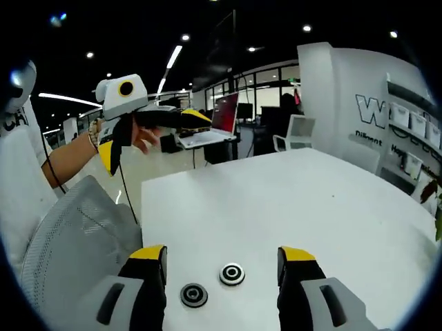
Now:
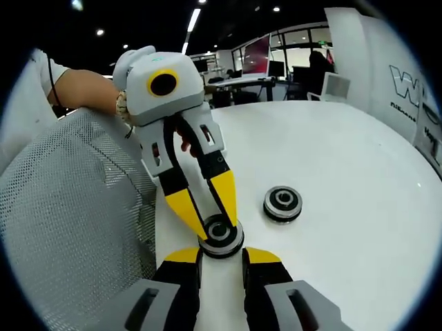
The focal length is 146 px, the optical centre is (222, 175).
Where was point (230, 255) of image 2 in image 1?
[200, 306]
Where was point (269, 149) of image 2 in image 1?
[227, 225]
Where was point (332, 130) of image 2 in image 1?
[287, 193]
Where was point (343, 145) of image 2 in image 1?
[294, 210]
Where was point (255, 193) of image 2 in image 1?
[214, 266]
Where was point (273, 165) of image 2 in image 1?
[228, 242]
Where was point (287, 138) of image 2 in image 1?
[243, 211]
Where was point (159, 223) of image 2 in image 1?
hidden
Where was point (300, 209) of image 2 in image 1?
[243, 277]
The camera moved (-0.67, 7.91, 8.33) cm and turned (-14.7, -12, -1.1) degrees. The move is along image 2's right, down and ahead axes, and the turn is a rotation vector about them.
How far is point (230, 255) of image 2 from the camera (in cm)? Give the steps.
Same point in image 1: (200, 306)
Lens distortion: too large to triangulate
Estimated depth ≈ 11.6 cm
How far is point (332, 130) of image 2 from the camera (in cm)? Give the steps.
Same point in image 1: (287, 193)
Lens distortion: too large to triangulate
Estimated depth ≈ 30.7 cm
